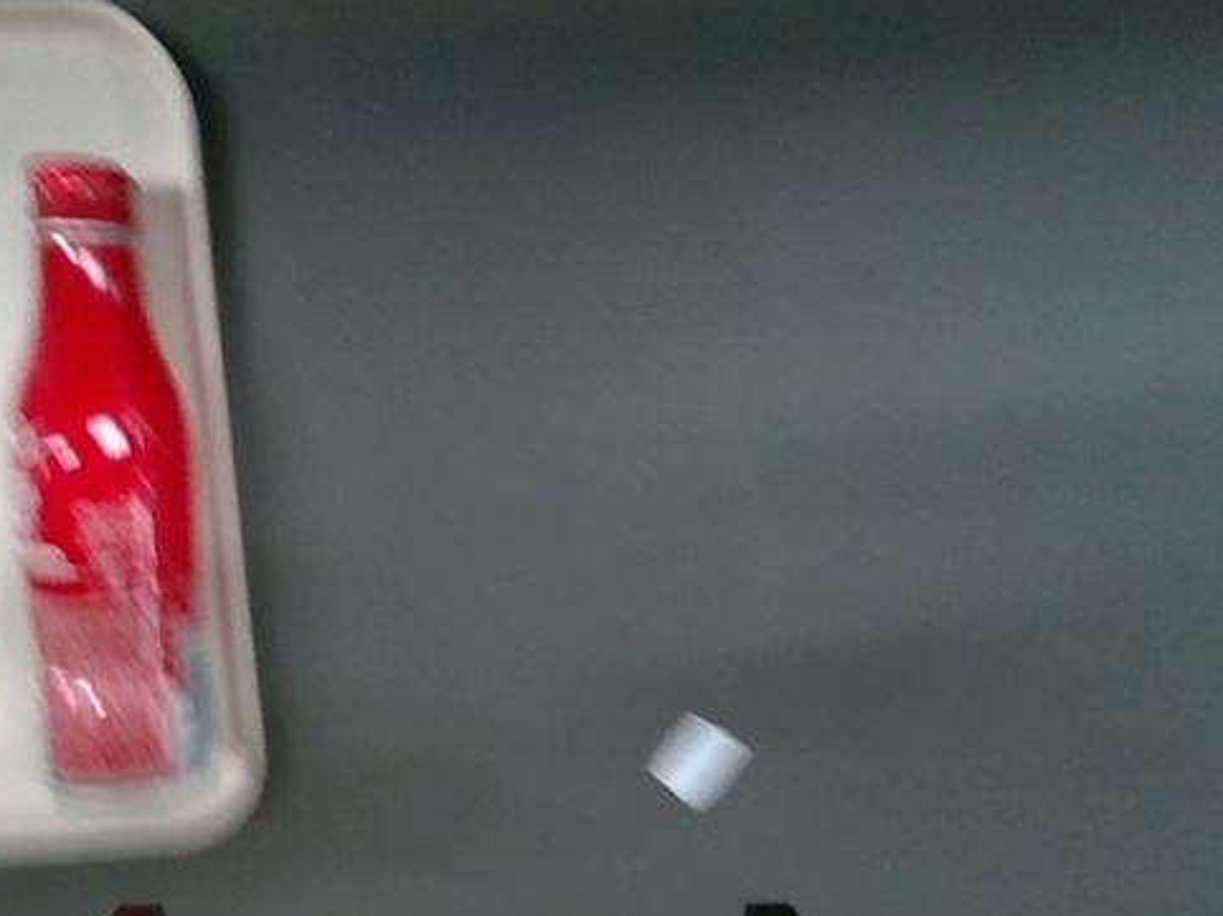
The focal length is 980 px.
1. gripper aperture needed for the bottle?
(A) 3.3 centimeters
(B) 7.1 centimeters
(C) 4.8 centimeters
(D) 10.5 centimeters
(C)
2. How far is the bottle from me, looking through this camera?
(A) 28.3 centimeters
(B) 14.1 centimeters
(A)
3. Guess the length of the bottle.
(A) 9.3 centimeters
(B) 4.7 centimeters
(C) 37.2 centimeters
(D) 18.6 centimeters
(D)
